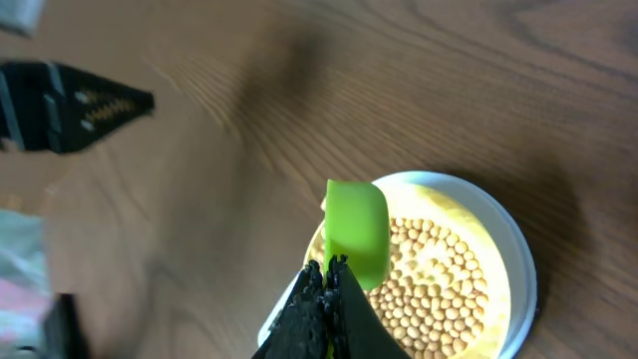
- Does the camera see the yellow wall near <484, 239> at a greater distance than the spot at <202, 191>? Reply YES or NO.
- NO
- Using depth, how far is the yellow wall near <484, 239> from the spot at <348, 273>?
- 11cm
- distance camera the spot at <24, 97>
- 23cm
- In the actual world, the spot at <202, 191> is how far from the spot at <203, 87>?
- 20cm
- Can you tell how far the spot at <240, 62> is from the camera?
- 50cm
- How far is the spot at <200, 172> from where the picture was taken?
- 46cm
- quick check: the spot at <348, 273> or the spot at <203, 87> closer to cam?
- The spot at <348, 273>
